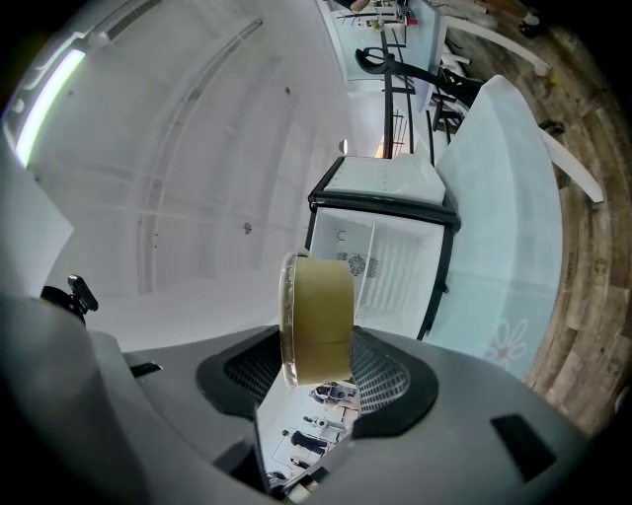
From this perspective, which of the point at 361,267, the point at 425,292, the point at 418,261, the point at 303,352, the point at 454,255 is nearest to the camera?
the point at 303,352

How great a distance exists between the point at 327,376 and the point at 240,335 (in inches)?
2.92

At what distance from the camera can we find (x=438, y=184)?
338mm

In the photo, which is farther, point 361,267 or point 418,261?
point 361,267

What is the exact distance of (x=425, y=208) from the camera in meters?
0.354

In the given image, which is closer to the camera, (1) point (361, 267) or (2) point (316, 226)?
(2) point (316, 226)

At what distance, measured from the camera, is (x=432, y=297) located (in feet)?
1.224

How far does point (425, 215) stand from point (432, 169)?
0.699ft

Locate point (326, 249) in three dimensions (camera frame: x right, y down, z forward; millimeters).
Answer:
(38, -16, 615)

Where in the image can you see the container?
[319,319]

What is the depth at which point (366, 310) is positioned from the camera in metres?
0.589

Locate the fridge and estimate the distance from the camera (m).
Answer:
[380, 257], 0.608 m

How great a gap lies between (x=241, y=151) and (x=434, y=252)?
10.284ft

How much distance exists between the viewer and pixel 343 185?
1.484 feet

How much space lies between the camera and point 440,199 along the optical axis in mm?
338

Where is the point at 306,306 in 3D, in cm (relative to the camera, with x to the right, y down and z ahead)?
(-0.7, 3.7, 9.8)

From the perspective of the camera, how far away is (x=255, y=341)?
77mm

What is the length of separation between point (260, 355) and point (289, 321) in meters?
0.029

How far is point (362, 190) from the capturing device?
0.416 metres
